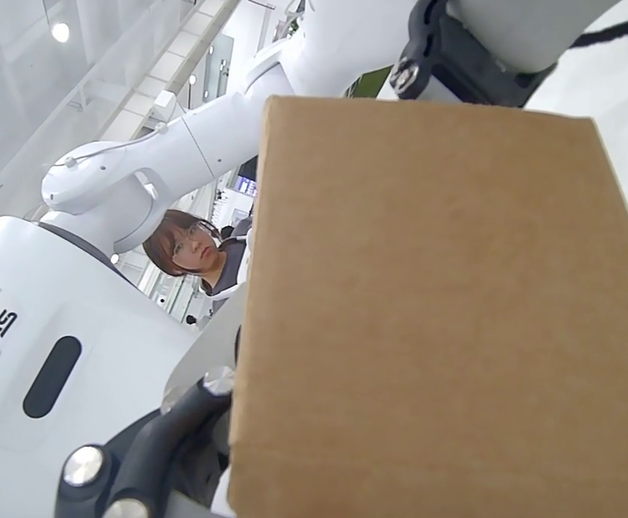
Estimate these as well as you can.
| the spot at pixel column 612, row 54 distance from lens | 39.4 cm |
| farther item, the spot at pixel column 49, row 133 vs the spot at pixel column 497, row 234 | the spot at pixel column 49, row 133 |
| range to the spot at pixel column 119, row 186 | 42.2 cm |
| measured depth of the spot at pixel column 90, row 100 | 490.2 cm |
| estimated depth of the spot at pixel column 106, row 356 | 30.5 cm |
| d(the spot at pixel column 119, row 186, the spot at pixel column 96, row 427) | 28.1 cm |
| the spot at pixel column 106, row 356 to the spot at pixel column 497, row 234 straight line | 33.7 cm |
